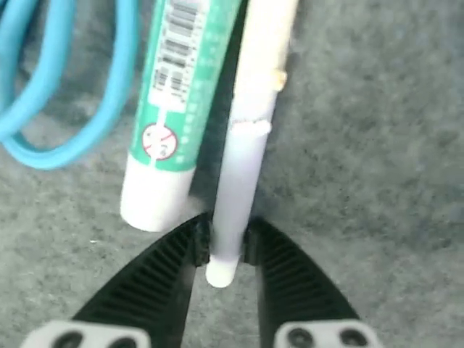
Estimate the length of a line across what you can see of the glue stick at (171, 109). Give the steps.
Real span ≈ 1.8 cm
Edges: (138, 100), (206, 119)
Span in pixels = √((206 - 138)² + (119 - 100)²) = 71 px
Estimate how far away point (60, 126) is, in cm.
10.4
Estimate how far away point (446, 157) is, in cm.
10.6
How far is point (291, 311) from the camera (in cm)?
8.6
